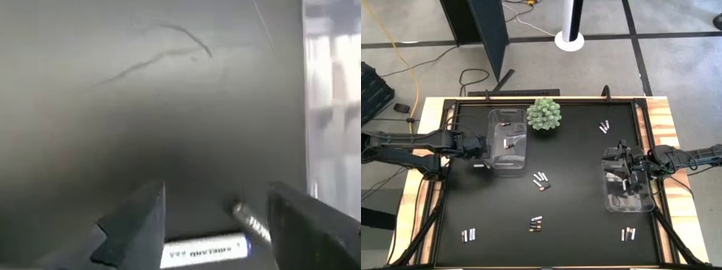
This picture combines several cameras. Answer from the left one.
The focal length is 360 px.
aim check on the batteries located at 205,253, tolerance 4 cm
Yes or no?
No
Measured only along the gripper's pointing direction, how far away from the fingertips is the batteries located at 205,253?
Approx. 0.049 m
